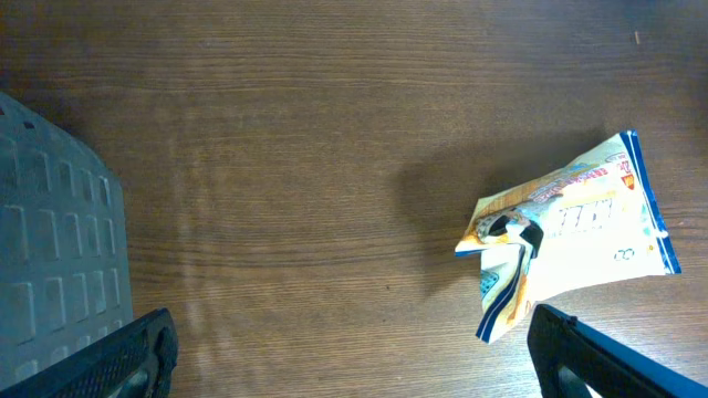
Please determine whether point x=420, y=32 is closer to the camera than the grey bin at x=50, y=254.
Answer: no
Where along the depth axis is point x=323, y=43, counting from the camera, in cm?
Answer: It's 34.4 cm away.
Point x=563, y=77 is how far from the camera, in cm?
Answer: 36.2 cm from the camera.
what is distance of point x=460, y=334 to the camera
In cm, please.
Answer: Close to 32.4 cm.
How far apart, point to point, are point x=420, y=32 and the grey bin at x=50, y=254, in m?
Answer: approx 0.345 m
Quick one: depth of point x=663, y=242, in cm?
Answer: It's about 31.4 cm away.
